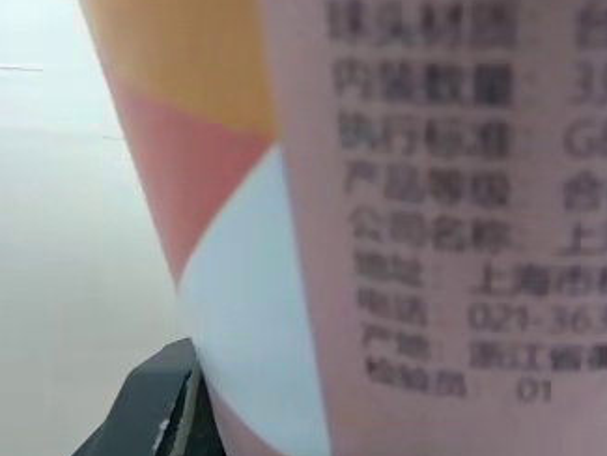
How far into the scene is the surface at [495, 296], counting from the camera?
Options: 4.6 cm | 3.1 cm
4.6 cm
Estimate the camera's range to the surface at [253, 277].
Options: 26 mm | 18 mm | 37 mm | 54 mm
54 mm
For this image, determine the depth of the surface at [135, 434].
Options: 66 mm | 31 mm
66 mm
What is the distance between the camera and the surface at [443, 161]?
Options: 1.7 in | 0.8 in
1.7 in
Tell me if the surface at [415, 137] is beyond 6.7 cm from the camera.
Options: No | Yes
No
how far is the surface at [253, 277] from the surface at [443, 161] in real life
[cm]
1.8 cm
